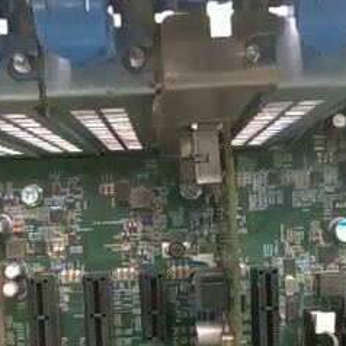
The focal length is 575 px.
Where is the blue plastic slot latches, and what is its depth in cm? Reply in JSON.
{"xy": [74, 21], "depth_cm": 8.8}
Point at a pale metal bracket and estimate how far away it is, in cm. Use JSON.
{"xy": [202, 151], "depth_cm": 15.2}
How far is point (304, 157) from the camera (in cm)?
21.1
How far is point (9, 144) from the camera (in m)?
0.169
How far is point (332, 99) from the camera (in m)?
0.115
